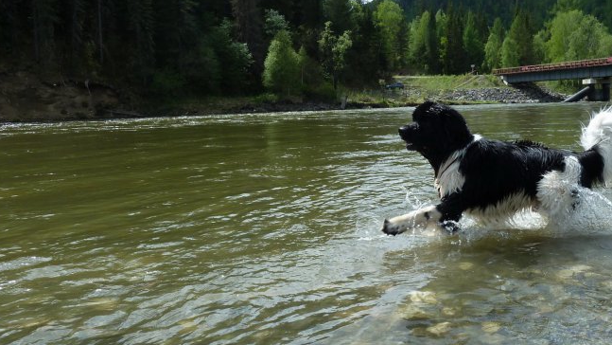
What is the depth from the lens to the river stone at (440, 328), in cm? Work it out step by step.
Edge pixels: (428, 332), (451, 323)
Physical span parallel to the image plane ≈ 15.7 cm
Span in pixels = √((451 − 428)² + (332 − 323)²) = 25 px
Focal length ≈ 460 px
Depth = focal length × physical span ÷ span in pixels = 460 × 15.7 ÷ 25 = 288.9 cm
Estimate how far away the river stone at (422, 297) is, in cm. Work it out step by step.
Edge pixels: (409, 297), (436, 297)
Physical span parallel to the image plane ≈ 20.4 cm
Span in pixels = 436 − 409 = 27 px
Depth = focal length × physical span ÷ span in pixels = 460 × 20.4 ÷ 27 = 347.6 cm
